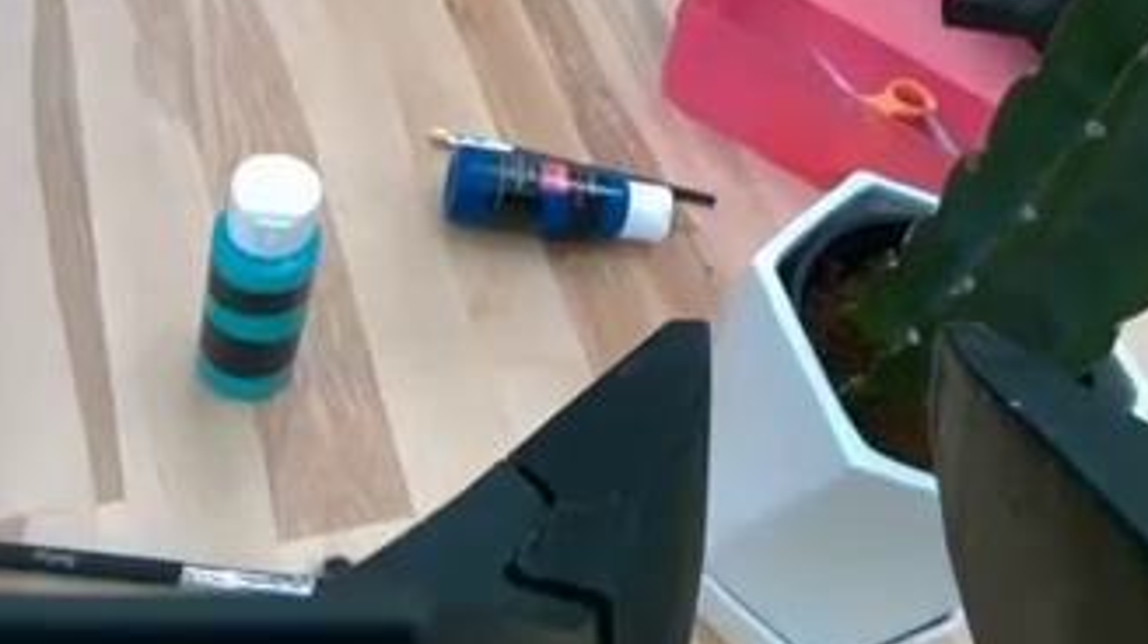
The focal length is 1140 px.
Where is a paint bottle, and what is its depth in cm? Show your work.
Location: (271, 222)
Edge pixels: (208, 270), (312, 282)
Size in the image = √((312 − 208)² + (282 − 270)²) = 105 px
Real size ≈ 3.3 cm
Depth = focal length × real size / size in the image = 1140 × 3.3 / 105 = 35.8 cm
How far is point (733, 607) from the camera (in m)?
0.402
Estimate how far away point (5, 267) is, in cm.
41.1
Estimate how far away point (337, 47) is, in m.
0.552
